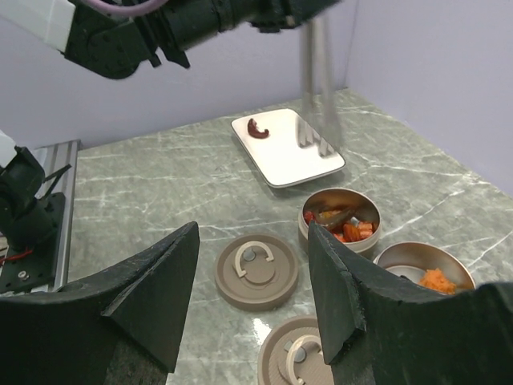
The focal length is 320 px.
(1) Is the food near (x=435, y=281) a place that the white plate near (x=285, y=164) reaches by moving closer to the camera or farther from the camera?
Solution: Closer.
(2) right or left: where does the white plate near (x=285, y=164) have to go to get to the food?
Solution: Right.
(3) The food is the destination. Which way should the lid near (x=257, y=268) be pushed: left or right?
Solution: Right.
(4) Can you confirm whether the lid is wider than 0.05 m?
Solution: Yes.
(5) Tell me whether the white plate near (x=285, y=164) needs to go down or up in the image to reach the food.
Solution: Down.
